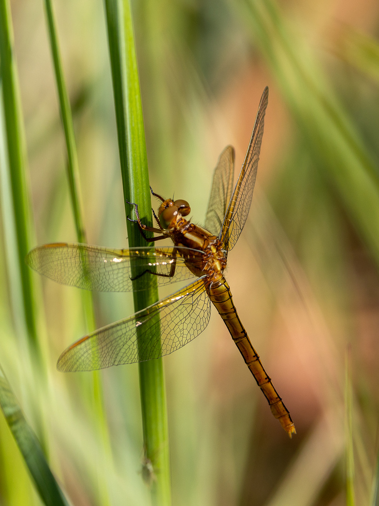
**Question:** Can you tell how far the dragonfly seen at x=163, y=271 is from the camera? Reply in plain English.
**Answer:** It's about 6.2 centimetres away.

